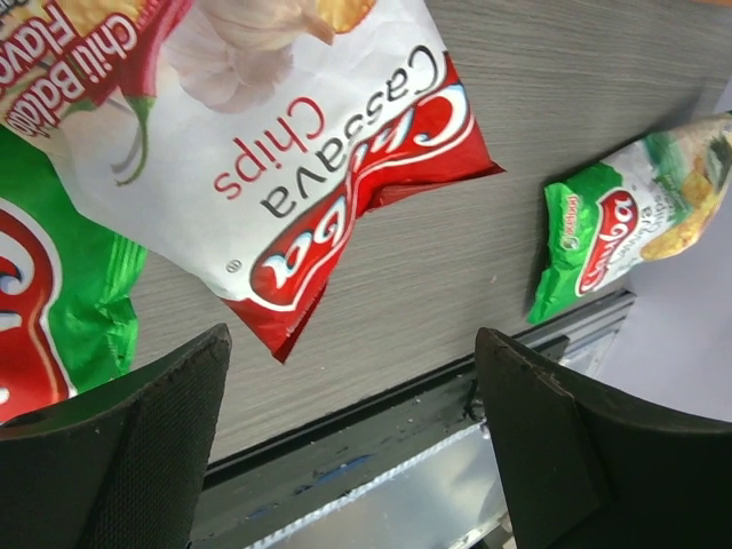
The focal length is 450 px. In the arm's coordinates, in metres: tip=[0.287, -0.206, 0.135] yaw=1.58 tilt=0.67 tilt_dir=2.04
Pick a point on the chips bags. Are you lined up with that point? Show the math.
Chips bags: pixel (332, 183)
Going straight down, the gripper lands at: (289, 268)
Error right in the picture ≈ 0.015 m
Error up in the picture ≈ 0.036 m
Picture right, in the arm's axes = (cos(yaw), sin(yaw)) = (cos(1.58), sin(1.58)) = (-0.009, 1.000)
Picture up, in the arm's axes = (-sin(yaw), cos(yaw)) = (-1.000, -0.009)
Move = error right × picture right + error up × picture up = 0.015 × (-0.009, 1.000) + 0.036 × (-1.000, -0.009) = (-0.036, 0.015) m
Goal = tip + move = (0.287, -0.206) + (-0.036, 0.015) = (0.251, -0.191) m
Length of the move = √((-0.036)² + 0.015²) = 0.039 m
Lined up (within 0.02 m)? 0.039 ≥ 0.02, so no
